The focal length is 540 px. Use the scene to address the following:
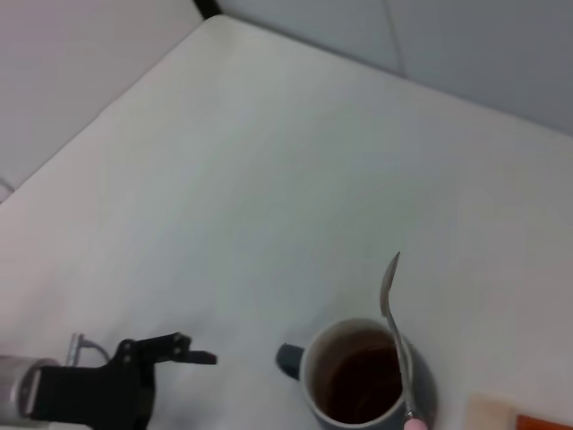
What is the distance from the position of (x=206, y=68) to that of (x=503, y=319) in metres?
0.555

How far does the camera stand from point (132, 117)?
79.5 cm

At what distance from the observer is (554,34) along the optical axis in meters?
0.431

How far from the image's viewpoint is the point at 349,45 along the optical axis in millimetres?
661

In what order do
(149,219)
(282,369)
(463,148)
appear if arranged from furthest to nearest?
(149,219), (463,148), (282,369)

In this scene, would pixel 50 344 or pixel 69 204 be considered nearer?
pixel 50 344

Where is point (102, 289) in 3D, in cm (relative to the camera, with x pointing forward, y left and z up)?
(61.9, 21.5, -8.4)

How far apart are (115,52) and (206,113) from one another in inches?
7.11

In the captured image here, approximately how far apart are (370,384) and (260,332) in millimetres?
121

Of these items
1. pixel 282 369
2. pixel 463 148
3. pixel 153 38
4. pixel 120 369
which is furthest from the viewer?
pixel 153 38

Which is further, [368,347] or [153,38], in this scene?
[153,38]

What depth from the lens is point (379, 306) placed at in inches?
19.24

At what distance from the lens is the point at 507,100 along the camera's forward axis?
0.535m

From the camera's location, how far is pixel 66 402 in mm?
407

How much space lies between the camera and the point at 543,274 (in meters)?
0.453

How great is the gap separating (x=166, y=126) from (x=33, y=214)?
0.215 metres

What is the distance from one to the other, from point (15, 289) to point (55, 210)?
0.118 meters

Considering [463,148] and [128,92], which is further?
[128,92]

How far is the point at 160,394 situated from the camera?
1.690 ft

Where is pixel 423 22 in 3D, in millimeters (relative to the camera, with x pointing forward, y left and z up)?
(532, -128, 188)

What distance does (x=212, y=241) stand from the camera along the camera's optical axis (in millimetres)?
603

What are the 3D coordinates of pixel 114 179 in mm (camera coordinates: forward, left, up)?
(727, 238, 49)

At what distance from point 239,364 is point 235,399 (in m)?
0.032
